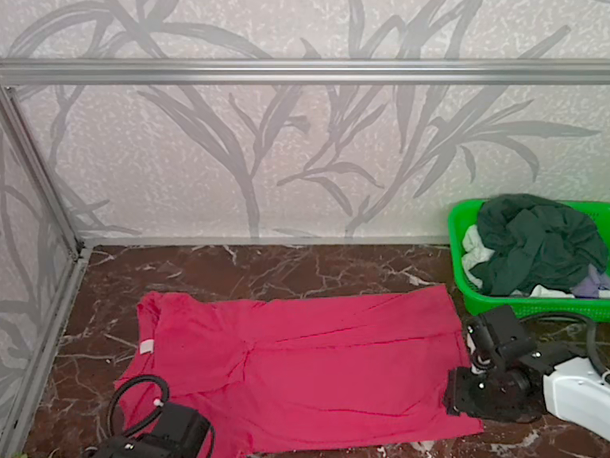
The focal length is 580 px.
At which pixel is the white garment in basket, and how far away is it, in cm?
(476, 252), 118.6 cm
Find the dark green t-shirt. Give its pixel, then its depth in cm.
(535, 240), 106.5 cm
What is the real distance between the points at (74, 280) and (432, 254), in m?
0.746
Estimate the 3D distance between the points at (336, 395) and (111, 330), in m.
0.446
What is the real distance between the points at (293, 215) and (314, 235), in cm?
7.6
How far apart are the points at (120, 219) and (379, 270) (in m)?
0.561
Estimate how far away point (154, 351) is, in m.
1.063
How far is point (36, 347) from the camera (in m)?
1.138
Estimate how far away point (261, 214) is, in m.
1.237
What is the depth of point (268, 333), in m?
1.101
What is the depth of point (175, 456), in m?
0.640
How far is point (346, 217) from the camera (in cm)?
124.4
